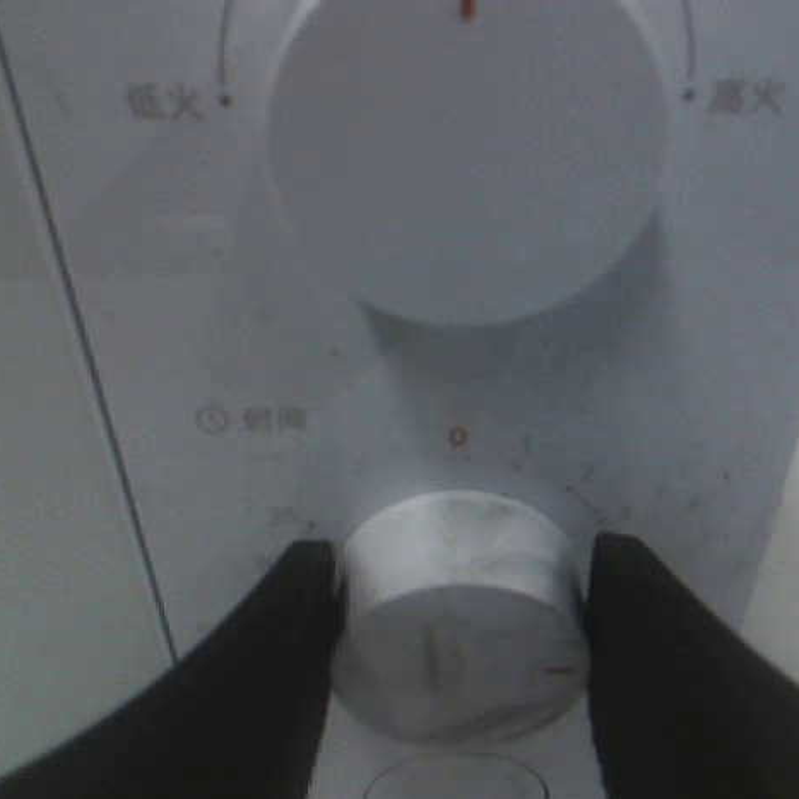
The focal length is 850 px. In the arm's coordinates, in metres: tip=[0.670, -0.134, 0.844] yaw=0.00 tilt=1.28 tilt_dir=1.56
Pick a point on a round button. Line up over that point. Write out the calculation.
Round button: pixel (457, 796)
Going straight down, the gripper lands at: (457, 598)
Offset right in the image ≈ 0.002 m
Offset up in the image ≈ 0.002 m
Image right, in the arm's axes = (cos(yaw), sin(yaw)) = (cos(0.00), sin(0.00)) = (1.000, 0.000)
Image up, in the arm's axes = (-sin(yaw), cos(yaw)) = (0.000, 1.000)
Move = offset right × image right + offset up × image up = 0.002 × (1.000, 0.000) + 0.002 × (0.000, 1.000) = (0.002, 0.002) m
New position = tip + move = (0.670, -0.134) + (0.002, 0.002) = (0.672, -0.132) m
Distance to move = √(0.002² + 0.002²) = 0.003 m
Already lined up (within 0.02 m)? 0.003 < 0.02, so yes
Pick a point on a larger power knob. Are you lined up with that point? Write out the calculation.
Larger power knob: pixel (464, 154)
Going straight down, the gripper lands at: (457, 598)
Offset right in the image ≈ -0.001 m
Offset up in the image ≈ 0.004 m
Image right, in the arm's axes = (cos(yaw), sin(yaw)) = (cos(0.00), sin(0.00)) = (1.000, 0.000)
Image up, in the arm's axes = (-sin(yaw), cos(yaw)) = (0.000, 1.000)
Move = offset right × image right + offset up × image up = -0.001 × (1.000, 0.000) + 0.004 × (0.000, 1.000) = (-0.001, 0.004) m
New position = tip + move = (0.670, -0.134) + (-0.001, 0.004) = (0.669, -0.130) m
Distance to move = √((-0.001)² + 0.004²) = 0.004 m
Lined up (within 0.02 m)? 0.004 < 0.02, so yes
